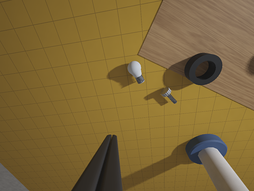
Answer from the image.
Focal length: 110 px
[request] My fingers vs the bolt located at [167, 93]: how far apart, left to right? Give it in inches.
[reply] Right 3.3 in.
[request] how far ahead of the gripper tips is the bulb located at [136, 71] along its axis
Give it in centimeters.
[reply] 10.6 cm.
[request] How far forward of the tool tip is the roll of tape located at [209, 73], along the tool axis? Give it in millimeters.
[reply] 120 mm.
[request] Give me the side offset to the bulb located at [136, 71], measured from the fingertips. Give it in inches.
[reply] Right 0.9 in.
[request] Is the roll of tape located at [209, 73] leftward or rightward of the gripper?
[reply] Right.
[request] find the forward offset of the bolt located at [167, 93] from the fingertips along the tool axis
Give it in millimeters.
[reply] 112 mm.
